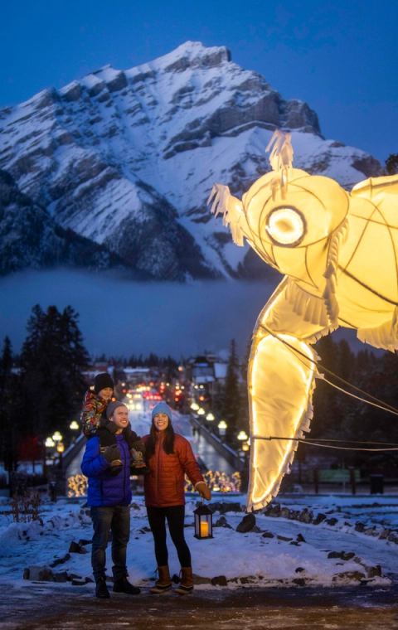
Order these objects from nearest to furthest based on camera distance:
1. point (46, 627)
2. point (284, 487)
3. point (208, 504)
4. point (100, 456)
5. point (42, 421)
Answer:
point (46, 627) → point (100, 456) → point (208, 504) → point (284, 487) → point (42, 421)

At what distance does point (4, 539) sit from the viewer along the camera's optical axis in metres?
10.1

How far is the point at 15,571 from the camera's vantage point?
27.3ft

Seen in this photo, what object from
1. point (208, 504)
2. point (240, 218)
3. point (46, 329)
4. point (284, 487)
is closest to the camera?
point (240, 218)

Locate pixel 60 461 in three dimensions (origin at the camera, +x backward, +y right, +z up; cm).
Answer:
(-3152, -531, -563)

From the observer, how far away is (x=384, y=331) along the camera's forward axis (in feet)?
28.4

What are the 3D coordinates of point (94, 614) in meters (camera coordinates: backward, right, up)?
(-6.15, -0.79, -2.25)

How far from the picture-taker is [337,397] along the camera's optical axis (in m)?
47.8

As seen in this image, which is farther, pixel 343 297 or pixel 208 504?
pixel 208 504

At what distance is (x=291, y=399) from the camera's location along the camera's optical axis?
30.2ft

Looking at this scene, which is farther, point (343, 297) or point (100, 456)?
point (343, 297)

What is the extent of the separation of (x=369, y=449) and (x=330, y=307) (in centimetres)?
210

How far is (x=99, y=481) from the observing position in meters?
7.07

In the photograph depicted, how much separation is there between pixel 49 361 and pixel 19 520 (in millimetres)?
52233

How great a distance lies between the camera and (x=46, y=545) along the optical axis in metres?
10.1

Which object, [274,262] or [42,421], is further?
[42,421]

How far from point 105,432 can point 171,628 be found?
1.89 m

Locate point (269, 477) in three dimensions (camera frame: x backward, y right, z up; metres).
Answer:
(-8.99, 0.78, -1.78)

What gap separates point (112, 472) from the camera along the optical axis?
7.00 meters

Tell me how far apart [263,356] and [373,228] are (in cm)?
206

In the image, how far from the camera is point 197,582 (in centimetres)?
763

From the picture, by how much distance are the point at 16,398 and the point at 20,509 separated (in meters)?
34.6

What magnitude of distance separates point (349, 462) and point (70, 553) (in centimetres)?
2910
